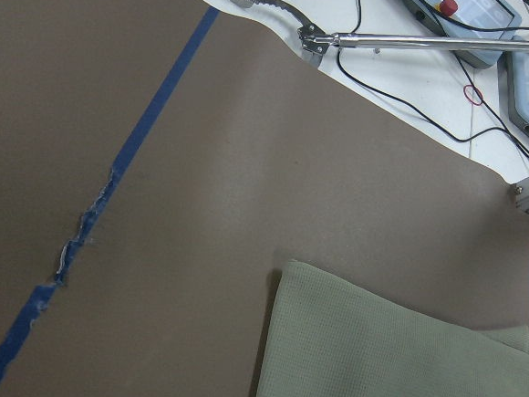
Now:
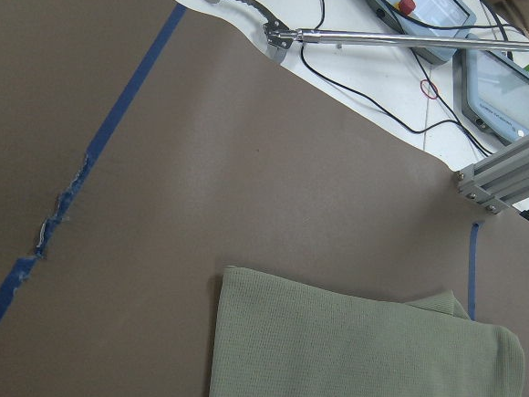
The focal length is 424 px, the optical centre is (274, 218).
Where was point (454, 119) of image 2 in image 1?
[501, 126]
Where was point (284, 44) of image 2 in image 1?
[319, 49]
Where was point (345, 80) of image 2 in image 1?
[384, 86]
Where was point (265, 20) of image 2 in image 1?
[300, 24]
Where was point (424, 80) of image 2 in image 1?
[468, 85]
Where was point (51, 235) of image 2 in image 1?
[73, 259]
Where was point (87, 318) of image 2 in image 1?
[110, 353]
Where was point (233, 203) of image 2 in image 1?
[270, 222]
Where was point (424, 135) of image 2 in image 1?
[470, 144]
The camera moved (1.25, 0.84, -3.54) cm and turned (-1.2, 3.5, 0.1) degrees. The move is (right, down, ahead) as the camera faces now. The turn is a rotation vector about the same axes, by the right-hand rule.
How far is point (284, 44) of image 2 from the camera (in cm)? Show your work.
Match in image 1: (319, 49)
Lens distortion: small
Without the rotation = (319, 49) rotated by (1.2, -3.5, -0.1) degrees = (293, 39)
Parallax in x = 293 - 284 = 9 px, too small to triangulate
Depth by eye ~ 59.5 cm
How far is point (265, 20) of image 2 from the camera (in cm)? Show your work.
Match in image 1: (300, 24)
Lens distortion: small
Without the rotation = (300, 24) rotated by (1.2, -3.5, -0.1) degrees = (274, 14)
Parallax in x = 274 - 265 = 9 px, too small to triangulate
Depth by eye ~ 61.8 cm
